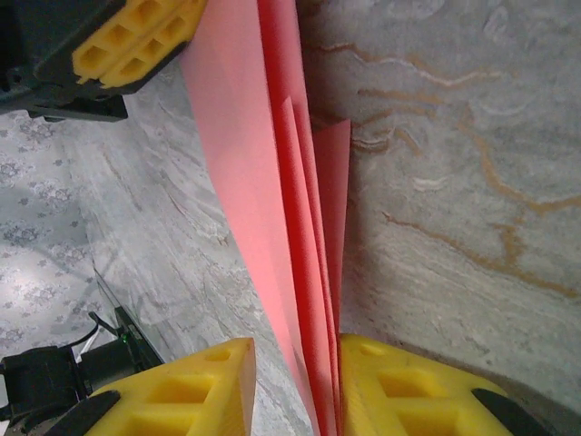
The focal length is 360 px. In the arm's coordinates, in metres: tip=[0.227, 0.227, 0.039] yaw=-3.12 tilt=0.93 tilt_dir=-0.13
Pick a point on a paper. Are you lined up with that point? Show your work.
Paper: at (241, 63)
Spot straight below the gripper: (298, 351)
Offset right in the image ≈ -0.046 m
Offset up in the image ≈ 0.075 m
Image right, in the arm's axes = (cos(yaw), sin(yaw)) = (cos(-3.12), sin(-3.12)) = (-1.000, -0.022)
Image up, in the arm's axes = (-sin(yaw), cos(yaw)) = (0.022, -1.000)
Move = offset right × image right + offset up × image up = -0.046 × (-1.000, -0.022) + 0.075 × (0.022, -1.000) = (0.048, -0.074) m
Target = tip + move = (0.227, 0.227) + (0.048, -0.074) = (0.275, 0.153) m
Distance to move = √(0.048² + (-0.074)²) = 0.088 m
Lined up (within 0.02 m)? 0.088 ≥ 0.02, so no
